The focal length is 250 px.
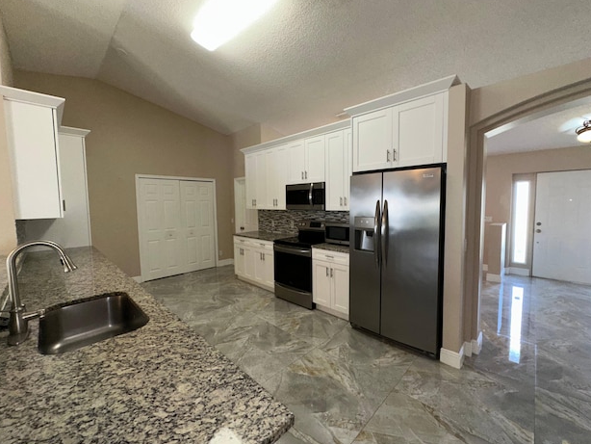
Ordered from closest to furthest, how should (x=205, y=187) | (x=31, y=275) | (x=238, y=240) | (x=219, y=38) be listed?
(x=31, y=275) → (x=219, y=38) → (x=238, y=240) → (x=205, y=187)

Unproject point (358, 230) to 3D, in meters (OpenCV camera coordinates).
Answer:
(0.70, 0.09, 2.82)

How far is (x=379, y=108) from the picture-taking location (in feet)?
8.52

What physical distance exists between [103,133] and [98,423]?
5.10 meters

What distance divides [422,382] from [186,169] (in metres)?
5.27

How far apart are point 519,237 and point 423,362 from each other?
447 centimetres

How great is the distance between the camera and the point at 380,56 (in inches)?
107

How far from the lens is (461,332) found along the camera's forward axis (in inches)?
92.7

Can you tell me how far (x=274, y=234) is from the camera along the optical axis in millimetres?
4941

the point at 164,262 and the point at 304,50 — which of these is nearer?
the point at 304,50

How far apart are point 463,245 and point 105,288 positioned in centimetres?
277

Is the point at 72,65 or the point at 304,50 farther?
the point at 72,65

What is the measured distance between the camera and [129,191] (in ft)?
15.4

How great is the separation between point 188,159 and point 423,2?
15.4ft

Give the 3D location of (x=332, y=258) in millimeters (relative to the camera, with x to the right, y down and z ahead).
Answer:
(468, 459, 3228)

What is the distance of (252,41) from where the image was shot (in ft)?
9.46

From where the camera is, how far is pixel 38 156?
7.17 ft

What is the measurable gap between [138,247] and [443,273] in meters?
5.00

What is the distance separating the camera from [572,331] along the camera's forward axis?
9.34 feet

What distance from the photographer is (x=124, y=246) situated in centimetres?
468

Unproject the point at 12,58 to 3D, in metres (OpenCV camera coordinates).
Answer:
(-3.67, -2.12, 3.27)

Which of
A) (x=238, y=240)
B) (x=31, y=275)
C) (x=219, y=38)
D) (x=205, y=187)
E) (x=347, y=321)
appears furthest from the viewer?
(x=205, y=187)

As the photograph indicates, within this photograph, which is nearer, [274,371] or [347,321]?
[274,371]
